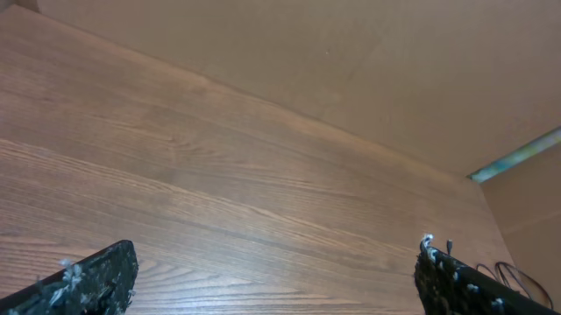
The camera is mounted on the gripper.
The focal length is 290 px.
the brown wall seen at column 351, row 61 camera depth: 0.777 m
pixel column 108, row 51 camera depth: 0.745 m
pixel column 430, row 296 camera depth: 0.088 m
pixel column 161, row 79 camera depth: 0.764 m
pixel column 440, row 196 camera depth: 0.982 m
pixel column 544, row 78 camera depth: 0.777 m
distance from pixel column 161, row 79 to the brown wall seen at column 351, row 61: 0.515 m
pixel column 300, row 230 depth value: 0.677 m
